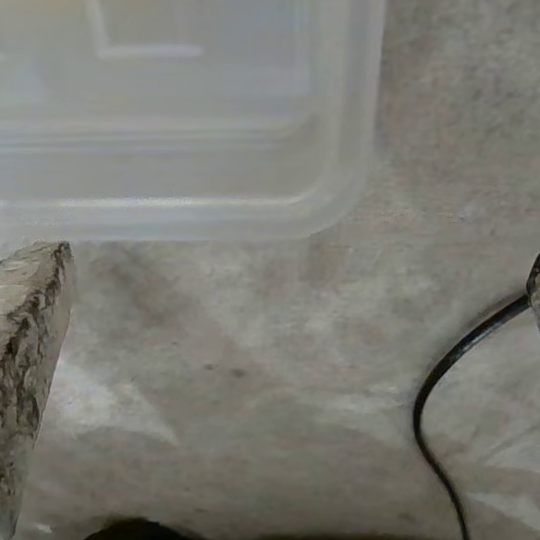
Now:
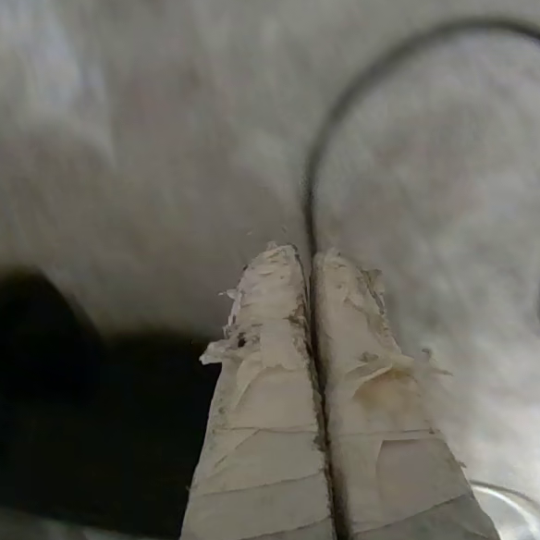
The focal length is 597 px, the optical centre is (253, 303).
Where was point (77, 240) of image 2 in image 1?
[165, 495]
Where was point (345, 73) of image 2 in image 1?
[432, 337]
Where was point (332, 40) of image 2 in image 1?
[405, 314]
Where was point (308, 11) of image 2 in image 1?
[364, 297]
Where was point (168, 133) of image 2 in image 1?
[230, 416]
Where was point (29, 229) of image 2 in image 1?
[113, 494]
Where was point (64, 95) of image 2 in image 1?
[102, 409]
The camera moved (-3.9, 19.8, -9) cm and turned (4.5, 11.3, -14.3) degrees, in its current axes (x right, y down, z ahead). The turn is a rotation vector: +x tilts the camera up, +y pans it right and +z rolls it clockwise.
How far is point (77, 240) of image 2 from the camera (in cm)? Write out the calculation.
Same point in image 1: (165, 495)
Lens distortion: small
With the camera's turn undone = (165, 495) rotated by (-4.5, -11.3, 14.3) degrees = (-20, 515)
Shift in y = 515 - 240 = 275 px
Pixels from centre = 515 - 303 = 212 px
Depth = (focal length * move down - pixels from centre * move ahead) / shift = (597 * 19.8 - 212 * (-9)) / 275 = (11820.6 - (-1908)) / 275 = 13728.6 / 275 = 49.9 cm
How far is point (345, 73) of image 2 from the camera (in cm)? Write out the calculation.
Same point in image 1: (432, 337)
Lens distortion: small
With the camera's turn undone = (432, 337) rotated by (-4.5, -11.3, 14.3) degrees = (292, 410)
Shift in y = 410 - 73 = 337 px
Pixels from centre = 410 - 303 = 107 px
Depth = (focal length * move down - pixels from centre * move ahead) / shift = (597 * 19.8 - 107 * (-9)) / 337 = (11820.6 - (-963)) / 337 = 12783.6 / 337 = 37.9 cm
